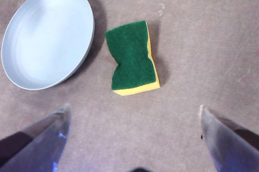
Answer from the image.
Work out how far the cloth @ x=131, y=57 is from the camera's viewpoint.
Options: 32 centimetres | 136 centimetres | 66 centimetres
32 centimetres
